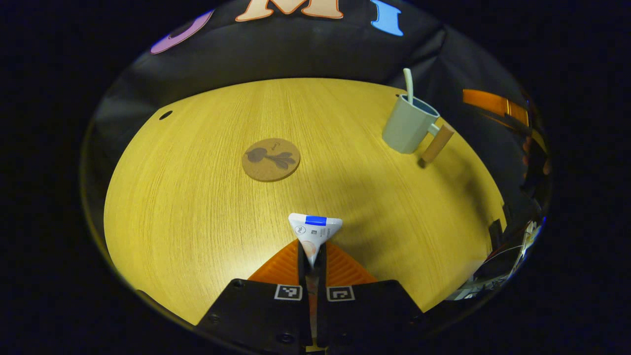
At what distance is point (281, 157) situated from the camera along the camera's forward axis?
22.2 cm

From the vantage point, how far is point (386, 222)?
181 millimetres

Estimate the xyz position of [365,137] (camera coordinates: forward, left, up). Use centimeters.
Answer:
(26.8, -8.8, 8.8)

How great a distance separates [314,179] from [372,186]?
8.1 centimetres

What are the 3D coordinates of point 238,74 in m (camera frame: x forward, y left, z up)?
(0.388, 0.280, 0.428)

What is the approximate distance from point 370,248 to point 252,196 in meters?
0.159

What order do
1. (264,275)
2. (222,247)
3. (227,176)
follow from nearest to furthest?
(264,275), (222,247), (227,176)

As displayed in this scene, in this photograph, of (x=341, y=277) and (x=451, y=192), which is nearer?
(x=341, y=277)

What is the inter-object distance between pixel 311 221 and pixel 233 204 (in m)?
0.113

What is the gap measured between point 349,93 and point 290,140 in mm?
313

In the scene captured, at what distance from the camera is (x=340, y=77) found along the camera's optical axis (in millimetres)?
514

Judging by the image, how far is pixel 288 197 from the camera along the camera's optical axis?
7.47 inches

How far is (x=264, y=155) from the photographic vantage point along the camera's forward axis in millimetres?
222

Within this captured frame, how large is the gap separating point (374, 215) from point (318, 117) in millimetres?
232

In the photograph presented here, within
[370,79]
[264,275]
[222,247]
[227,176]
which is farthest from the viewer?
[370,79]

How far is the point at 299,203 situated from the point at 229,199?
0.302ft

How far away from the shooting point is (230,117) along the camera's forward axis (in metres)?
0.282

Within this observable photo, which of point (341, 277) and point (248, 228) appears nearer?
point (341, 277)

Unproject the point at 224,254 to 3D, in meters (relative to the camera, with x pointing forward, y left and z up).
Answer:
(0.139, 0.106, -0.096)

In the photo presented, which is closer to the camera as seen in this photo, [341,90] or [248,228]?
[248,228]

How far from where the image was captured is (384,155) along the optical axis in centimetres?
24.7

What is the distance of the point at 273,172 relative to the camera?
0.205m

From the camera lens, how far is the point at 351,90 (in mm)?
426
